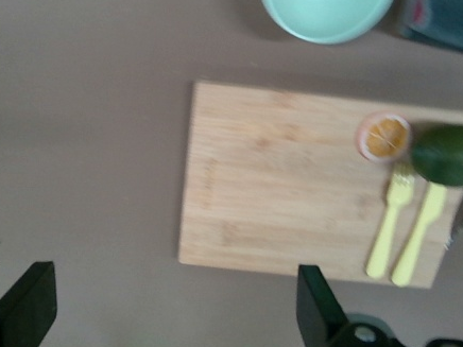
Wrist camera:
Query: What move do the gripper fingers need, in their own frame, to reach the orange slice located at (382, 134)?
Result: Looks like 20.9 cm to the right, 1.5 cm up and 29.4 cm forward.
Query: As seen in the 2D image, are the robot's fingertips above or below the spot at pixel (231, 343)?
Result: The robot's fingertips appear above the spot at pixel (231, 343) in the 2D image.
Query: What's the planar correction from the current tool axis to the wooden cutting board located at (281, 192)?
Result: To center the wooden cutting board located at (281, 192) on the tool axis, the gripper moves 10.2 cm to the right and 5.8 cm down.
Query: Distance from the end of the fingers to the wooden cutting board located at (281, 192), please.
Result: About 34.0 cm from the wooden cutting board.
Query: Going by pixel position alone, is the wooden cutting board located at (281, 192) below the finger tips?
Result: No.
